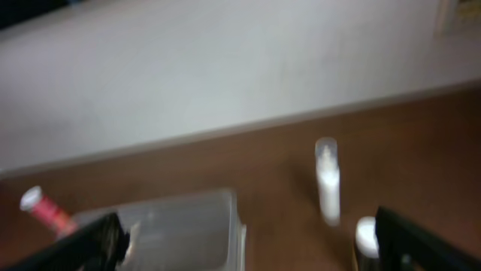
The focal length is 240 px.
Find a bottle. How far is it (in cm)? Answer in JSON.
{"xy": [333, 204], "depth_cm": 38.0}
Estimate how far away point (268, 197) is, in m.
0.470
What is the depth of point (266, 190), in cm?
48.5
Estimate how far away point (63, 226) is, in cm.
51.7
